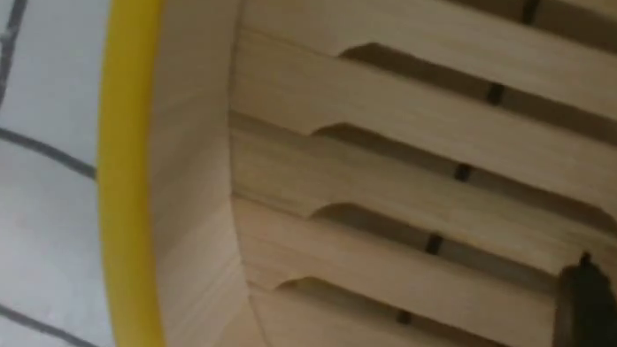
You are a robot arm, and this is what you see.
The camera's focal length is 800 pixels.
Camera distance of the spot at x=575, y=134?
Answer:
It's roughly 12 cm from the lens.
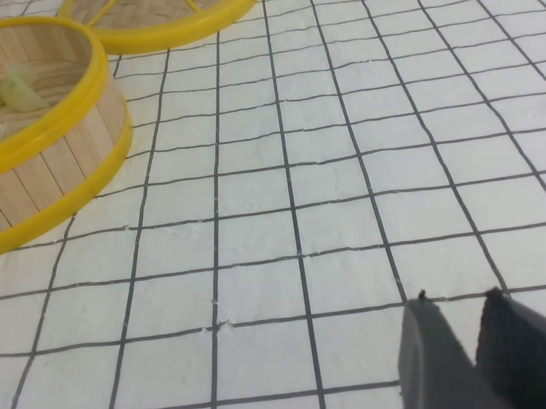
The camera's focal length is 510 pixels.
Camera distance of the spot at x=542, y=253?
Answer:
It's roughly 27 cm from the lens.
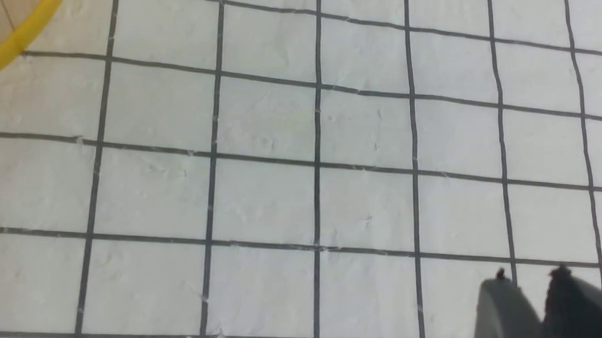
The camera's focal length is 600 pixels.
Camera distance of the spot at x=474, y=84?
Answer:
It's roughly 32 cm from the lens.
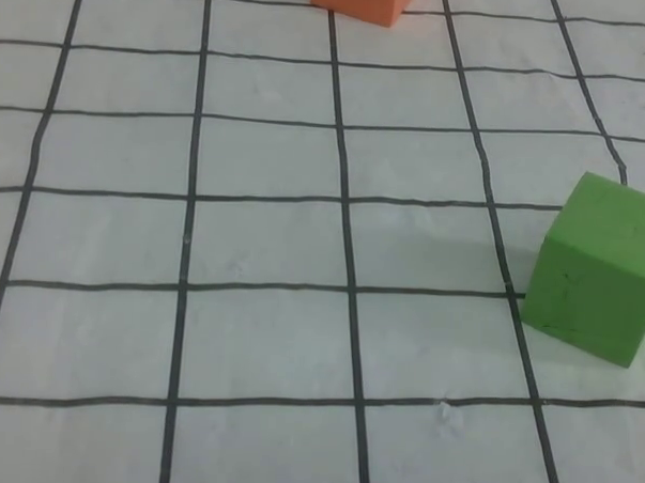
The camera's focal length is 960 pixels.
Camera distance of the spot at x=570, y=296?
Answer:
It's roughly 26 cm from the lens.
